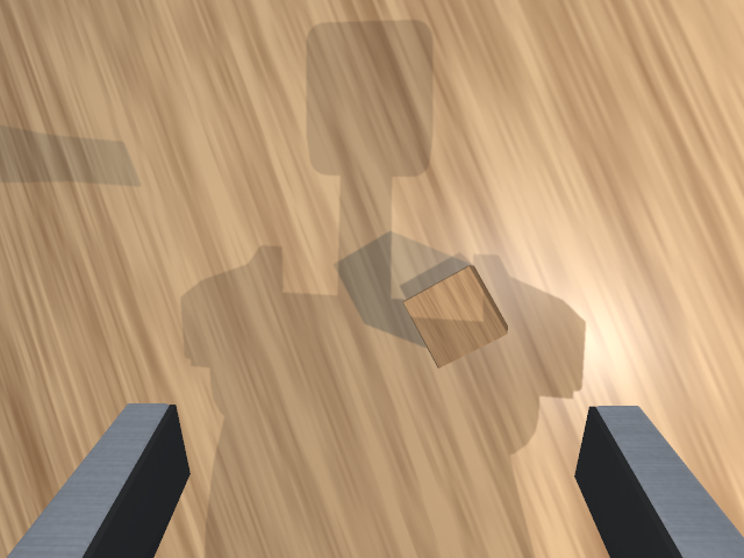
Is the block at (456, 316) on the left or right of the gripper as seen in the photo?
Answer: Compared with the jaws, the block at (456, 316) is off to the right.
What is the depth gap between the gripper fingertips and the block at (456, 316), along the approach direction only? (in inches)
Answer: Along the gripper's pointing direction, the block at (456, 316) lies ahead of the fingertips by 4.3 inches.
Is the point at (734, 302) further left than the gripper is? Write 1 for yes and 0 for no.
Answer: 0
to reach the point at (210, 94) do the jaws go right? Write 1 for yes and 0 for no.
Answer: 0
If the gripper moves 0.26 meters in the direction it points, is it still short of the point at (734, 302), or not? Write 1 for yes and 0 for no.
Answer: 0
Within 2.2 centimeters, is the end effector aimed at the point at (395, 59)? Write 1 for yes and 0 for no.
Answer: 0
